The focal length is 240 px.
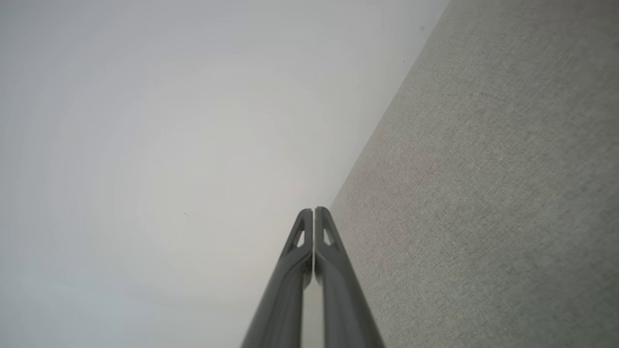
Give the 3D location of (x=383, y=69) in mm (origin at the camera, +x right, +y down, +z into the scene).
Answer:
(164, -224, 518)

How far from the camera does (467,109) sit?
0.673ft

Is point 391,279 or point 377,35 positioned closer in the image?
point 391,279

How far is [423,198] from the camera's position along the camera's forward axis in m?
0.222

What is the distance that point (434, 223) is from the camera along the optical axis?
202 mm

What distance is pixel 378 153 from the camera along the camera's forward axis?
0.339 meters

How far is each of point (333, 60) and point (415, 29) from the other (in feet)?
0.622

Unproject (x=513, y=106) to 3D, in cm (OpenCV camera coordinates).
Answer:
(14.7, -4.7, 16.6)

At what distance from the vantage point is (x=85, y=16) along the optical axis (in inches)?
15.33

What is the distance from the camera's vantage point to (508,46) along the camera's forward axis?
0.604 feet

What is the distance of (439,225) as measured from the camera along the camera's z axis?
0.196 meters

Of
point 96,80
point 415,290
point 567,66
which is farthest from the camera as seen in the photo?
point 96,80

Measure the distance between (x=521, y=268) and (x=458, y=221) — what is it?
52mm

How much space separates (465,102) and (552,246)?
0.135 meters

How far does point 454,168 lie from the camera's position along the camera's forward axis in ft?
0.654

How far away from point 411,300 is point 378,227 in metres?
0.087

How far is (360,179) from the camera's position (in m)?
0.371

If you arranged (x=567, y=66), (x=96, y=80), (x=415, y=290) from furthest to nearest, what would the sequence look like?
1. (x=96, y=80)
2. (x=415, y=290)
3. (x=567, y=66)

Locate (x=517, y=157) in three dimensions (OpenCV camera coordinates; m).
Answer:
(0.139, -0.010, 0.154)

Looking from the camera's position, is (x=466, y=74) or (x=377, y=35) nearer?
(x=466, y=74)

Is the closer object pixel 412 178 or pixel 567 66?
pixel 567 66

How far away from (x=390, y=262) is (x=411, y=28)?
0.485m
